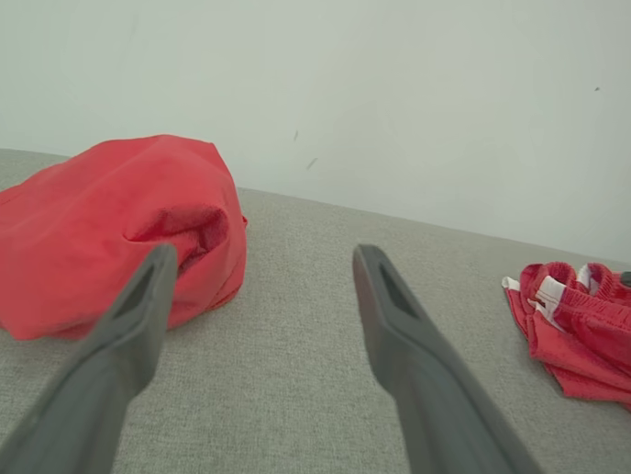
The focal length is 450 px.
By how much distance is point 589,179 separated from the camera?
0.721 m

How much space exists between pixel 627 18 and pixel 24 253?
0.743 meters

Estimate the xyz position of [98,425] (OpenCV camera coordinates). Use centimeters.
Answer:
(-3.3, 2.9, 6.7)

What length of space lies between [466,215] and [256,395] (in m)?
0.541

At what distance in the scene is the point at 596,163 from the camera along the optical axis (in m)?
0.708

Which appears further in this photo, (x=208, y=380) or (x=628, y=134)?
(x=628, y=134)

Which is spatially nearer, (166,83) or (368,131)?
(166,83)

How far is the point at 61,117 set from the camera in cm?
52.5

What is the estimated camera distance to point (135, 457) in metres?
0.205

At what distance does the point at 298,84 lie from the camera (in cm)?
56.8

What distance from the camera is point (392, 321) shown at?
86mm

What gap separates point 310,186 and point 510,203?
309 mm

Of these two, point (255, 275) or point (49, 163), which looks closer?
point (255, 275)

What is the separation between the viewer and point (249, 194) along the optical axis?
472mm

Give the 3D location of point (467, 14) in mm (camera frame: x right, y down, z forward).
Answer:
(188, -276, 568)

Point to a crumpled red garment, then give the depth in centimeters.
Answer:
(85, 226), 21.5 centimeters

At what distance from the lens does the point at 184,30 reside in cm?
50.9

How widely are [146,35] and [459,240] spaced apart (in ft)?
1.413
